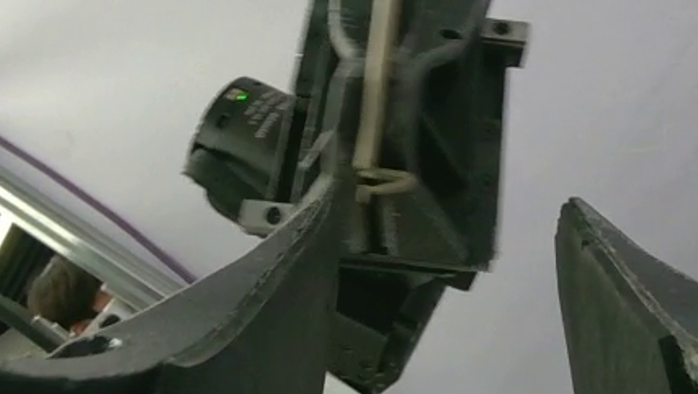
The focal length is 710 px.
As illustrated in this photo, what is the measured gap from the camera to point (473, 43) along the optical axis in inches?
8.47

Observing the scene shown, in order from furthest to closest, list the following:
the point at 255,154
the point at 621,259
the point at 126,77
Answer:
the point at 126,77 > the point at 255,154 > the point at 621,259

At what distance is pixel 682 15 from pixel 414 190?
0.575 meters

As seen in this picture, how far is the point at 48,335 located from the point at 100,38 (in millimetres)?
305

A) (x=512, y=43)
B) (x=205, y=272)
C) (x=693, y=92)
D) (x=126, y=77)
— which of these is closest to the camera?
(x=512, y=43)

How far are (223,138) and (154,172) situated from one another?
524mm

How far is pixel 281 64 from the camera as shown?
0.739m

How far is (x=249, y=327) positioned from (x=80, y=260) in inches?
31.75

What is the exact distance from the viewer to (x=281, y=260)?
11.0 cm

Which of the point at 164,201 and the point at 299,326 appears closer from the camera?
the point at 299,326

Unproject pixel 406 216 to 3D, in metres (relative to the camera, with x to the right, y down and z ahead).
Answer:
(0.015, 0.005, 0.179)

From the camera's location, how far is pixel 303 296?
119 mm

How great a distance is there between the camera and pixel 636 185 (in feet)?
2.254

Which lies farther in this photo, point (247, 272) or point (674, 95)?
point (674, 95)

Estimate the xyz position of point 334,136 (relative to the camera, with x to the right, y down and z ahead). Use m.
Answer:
(-0.003, -0.013, 0.151)

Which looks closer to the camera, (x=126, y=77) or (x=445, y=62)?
(x=445, y=62)

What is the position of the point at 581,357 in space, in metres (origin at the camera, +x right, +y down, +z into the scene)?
(0.041, 0.028, 0.123)

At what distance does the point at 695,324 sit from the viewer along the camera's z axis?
0.078 meters

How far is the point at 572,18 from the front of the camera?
0.651 meters

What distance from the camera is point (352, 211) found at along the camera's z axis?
0.183 meters

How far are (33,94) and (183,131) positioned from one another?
0.175 m

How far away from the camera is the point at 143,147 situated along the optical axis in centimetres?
81.1

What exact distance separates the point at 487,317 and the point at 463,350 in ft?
0.162
